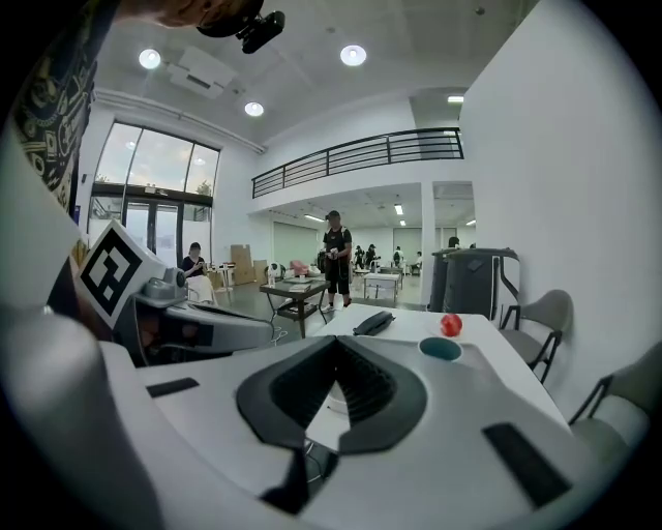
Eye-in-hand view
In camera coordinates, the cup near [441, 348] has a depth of 0.8ft.
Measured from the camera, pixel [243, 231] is 15.9ft away.
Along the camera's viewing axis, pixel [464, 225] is 15.5ft out.
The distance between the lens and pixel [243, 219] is 15.8ft.
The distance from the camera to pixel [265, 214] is 18.2ft.
